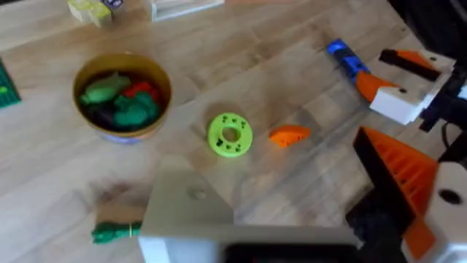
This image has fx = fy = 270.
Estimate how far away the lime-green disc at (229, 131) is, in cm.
53.4
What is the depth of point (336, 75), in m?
0.682
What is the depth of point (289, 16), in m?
0.698
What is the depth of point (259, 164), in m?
0.533
